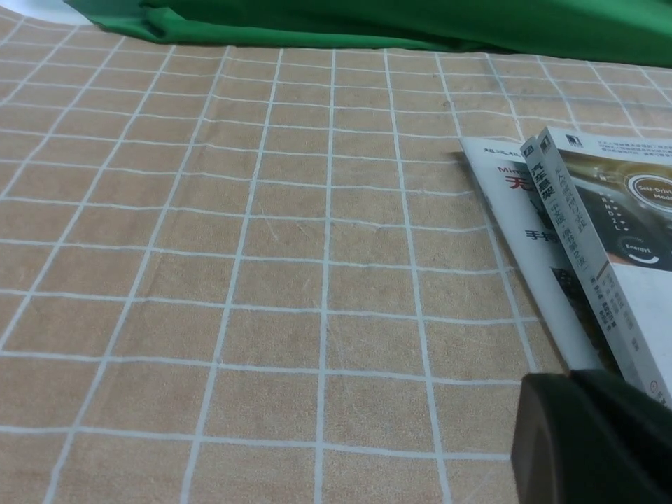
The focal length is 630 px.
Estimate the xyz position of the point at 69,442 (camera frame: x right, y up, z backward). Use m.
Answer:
(-0.113, -0.081, -0.268)

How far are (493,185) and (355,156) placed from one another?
0.346 feet

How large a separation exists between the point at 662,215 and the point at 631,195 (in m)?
0.021

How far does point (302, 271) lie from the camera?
1.211 ft

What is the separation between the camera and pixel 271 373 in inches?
12.06

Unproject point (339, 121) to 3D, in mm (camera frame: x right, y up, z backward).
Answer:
(3, 109, -527)

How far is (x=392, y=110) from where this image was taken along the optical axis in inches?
21.49

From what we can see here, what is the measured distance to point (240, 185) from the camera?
44.1 cm

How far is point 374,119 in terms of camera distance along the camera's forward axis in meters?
0.532

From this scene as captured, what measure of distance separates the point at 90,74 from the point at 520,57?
419 millimetres

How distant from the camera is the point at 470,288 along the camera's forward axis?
0.363 metres

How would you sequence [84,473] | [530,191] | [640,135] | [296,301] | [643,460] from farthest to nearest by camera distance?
[640,135], [530,191], [296,301], [84,473], [643,460]

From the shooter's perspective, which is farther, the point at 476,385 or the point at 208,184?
the point at 208,184

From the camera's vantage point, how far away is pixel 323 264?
37.6 centimetres

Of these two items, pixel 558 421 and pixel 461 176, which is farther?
pixel 461 176

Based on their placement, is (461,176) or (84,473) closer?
(84,473)

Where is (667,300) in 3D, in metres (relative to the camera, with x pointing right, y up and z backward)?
(0.150, -0.022, -0.290)

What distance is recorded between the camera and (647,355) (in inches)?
10.47

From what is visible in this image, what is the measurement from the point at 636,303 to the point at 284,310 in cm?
17.2

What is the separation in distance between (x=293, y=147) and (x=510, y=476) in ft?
0.993

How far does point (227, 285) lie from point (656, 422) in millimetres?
290

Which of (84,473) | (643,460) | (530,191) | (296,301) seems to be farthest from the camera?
(530,191)

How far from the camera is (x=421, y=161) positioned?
0.481 metres
